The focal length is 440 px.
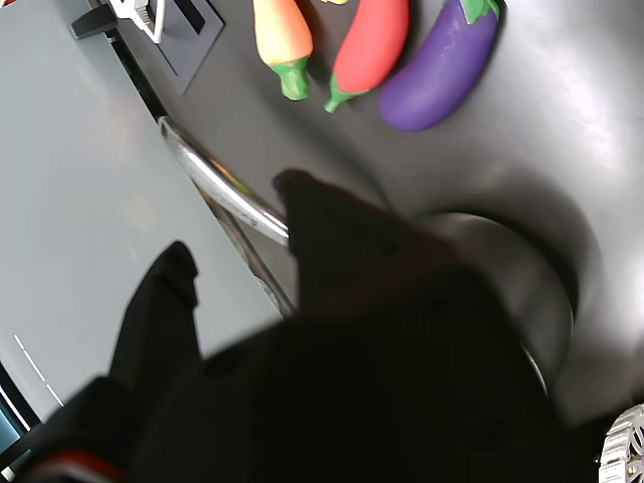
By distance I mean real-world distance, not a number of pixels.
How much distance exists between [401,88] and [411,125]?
0.03 meters

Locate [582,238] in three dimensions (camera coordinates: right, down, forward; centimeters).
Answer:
(19.8, -0.4, 26.7)

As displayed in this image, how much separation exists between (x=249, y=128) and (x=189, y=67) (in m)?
0.12

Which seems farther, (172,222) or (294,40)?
(172,222)

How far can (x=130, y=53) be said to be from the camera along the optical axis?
0.56 m

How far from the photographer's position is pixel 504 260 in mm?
268

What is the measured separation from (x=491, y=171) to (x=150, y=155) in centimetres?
45.8

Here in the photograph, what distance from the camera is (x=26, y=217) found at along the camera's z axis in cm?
46.1

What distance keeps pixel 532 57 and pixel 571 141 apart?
0.06m

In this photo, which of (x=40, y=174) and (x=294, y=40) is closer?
(x=294, y=40)

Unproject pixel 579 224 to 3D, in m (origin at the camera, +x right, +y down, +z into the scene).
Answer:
(0.193, -0.014, 0.264)

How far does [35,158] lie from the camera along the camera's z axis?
47.6cm

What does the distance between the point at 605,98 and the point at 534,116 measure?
2.24 inches

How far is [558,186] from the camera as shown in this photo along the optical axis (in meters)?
0.26

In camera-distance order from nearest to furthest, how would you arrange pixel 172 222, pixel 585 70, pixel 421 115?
pixel 585 70 < pixel 421 115 < pixel 172 222

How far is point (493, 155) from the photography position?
0.945ft

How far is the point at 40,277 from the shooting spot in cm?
46.5

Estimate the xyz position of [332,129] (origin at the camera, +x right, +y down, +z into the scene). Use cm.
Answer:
(1.9, -10.4, 38.5)

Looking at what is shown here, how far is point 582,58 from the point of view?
0.659ft

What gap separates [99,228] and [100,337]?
0.14 meters

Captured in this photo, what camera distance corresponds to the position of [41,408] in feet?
1.41

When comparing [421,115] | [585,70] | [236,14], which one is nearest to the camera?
[585,70]

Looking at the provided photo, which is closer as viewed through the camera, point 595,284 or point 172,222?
point 595,284
